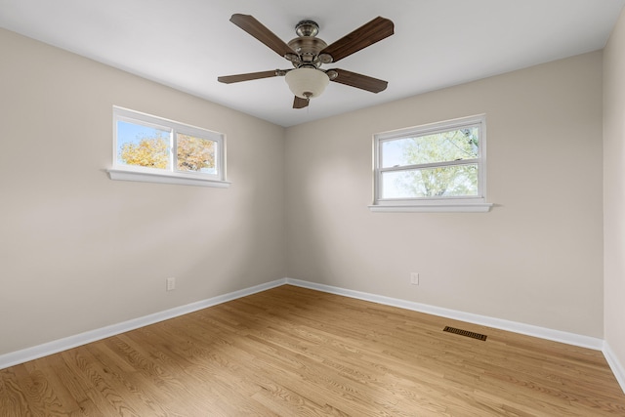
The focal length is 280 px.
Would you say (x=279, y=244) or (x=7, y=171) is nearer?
(x=7, y=171)

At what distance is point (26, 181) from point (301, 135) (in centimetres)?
311

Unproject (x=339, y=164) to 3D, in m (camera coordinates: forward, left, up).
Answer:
(3.93, -0.37, 0.61)

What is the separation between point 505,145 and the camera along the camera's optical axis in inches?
108

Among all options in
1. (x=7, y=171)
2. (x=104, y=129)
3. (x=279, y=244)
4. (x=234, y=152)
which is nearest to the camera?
(x=7, y=171)

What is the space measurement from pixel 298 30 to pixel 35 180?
7.71ft

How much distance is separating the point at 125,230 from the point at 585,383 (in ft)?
12.6

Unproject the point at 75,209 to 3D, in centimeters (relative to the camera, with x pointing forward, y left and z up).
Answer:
(241, 203, -1)

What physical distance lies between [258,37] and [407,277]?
2.88 metres

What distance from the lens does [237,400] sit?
1.71m

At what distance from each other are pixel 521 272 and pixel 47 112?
172 inches

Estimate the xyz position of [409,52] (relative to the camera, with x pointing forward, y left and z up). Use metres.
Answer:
(2.40, -0.83, 1.33)

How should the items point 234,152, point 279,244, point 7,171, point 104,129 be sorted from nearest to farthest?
point 7,171, point 104,129, point 234,152, point 279,244

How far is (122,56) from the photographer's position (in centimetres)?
245

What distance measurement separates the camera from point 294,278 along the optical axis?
4445 millimetres

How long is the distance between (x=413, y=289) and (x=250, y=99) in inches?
118

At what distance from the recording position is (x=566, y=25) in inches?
80.6

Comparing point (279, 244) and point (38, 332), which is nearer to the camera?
point (38, 332)

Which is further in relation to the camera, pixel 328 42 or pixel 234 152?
pixel 234 152

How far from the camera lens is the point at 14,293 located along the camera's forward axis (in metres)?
2.13

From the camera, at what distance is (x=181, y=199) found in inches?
125

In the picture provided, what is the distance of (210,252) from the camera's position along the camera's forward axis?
347cm

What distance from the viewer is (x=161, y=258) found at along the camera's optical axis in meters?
3.00
